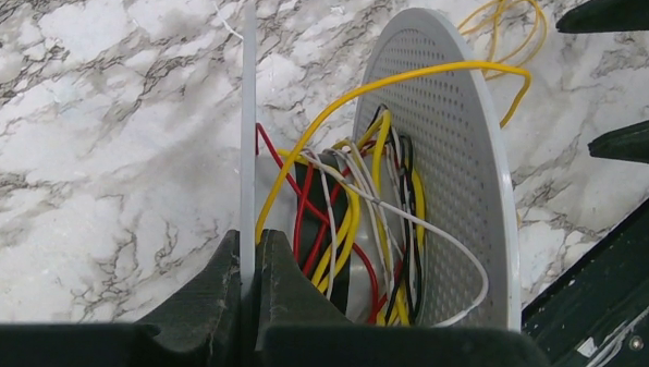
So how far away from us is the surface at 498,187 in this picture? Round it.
Roughly 12cm
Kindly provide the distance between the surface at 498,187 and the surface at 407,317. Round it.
Roughly 6cm
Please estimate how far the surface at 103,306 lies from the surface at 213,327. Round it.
Roughly 27cm
